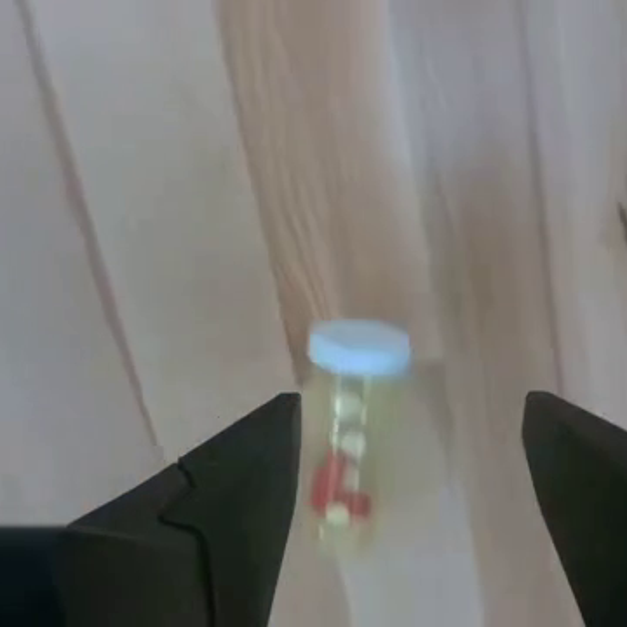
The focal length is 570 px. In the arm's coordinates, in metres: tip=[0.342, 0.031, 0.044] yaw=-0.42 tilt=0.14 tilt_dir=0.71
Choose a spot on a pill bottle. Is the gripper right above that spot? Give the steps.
Pill bottle: at (361, 356)
Going straight down, the gripper lands at: (387, 344)
Gap right in the picture ≈ -0.008 m
Gap up in the picture ≈ -0.002 m
Picture right, in the arm's axes = (cos(yaw), sin(yaw)) = (cos(-0.42), sin(-0.42)) = (0.913, -0.408)
Picture up, in the arm's axes = (-sin(yaw), cos(yaw)) = (0.408, 0.913)
Move = gap right · picture right + gap up · picture up = -0.008 · (0.913, -0.408) + (-0.002) · (0.408, 0.913) = (-0.008, 0.001) m
New position = tip + move = (0.342, 0.031) + (-0.008, 0.001) = (0.334, 0.032) m
Length of the move = √((-0.008)² + 0.001²) = 0.008 m
Lined up (within 0.02 m)? 0.008 < 0.02, so yes
